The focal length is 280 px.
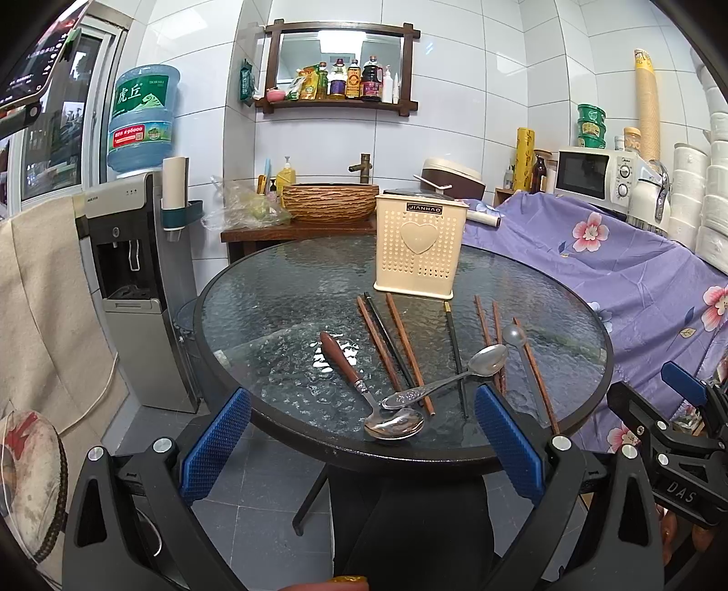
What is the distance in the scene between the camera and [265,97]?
98.2cm

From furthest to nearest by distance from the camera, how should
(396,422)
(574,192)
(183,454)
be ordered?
(574,192) → (396,422) → (183,454)

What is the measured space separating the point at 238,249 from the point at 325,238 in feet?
1.37

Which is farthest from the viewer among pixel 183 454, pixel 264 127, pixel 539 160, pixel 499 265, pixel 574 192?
pixel 264 127

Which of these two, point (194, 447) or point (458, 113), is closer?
point (194, 447)

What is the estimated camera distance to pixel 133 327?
0.76 m

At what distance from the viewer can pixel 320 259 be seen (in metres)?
0.62

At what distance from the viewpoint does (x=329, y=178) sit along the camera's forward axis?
127.0 centimetres

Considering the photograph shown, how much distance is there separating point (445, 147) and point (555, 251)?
799mm

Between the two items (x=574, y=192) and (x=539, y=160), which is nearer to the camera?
(x=574, y=192)

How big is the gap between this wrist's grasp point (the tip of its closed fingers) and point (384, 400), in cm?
11.2

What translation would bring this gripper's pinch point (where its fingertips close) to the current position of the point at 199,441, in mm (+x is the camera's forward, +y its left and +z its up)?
(-63, 50, -7)

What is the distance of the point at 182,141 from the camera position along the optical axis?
756mm

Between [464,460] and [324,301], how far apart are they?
309 millimetres

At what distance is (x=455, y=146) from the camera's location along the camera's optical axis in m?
1.24

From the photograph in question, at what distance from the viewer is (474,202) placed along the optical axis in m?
1.00

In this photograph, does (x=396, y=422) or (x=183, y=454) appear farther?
(x=396, y=422)

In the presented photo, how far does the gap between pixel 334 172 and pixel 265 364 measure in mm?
1213

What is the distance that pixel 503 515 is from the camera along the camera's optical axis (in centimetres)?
64.2

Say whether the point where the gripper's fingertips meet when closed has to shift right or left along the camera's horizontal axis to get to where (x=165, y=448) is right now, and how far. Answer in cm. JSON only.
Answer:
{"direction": "left", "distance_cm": 5.9}

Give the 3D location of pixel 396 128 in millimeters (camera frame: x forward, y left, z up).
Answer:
(1181, -164, 881)

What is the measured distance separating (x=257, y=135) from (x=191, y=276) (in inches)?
29.89

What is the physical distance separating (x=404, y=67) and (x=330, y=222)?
0.94 metres

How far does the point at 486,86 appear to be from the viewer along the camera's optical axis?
1.07 meters

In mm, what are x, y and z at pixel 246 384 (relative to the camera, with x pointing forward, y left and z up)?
(253, 116, -78)

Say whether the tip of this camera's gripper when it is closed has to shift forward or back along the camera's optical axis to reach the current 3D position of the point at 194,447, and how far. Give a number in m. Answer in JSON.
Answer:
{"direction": "back", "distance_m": 0.066}

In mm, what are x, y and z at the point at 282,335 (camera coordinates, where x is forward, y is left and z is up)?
(337, 101, -37)
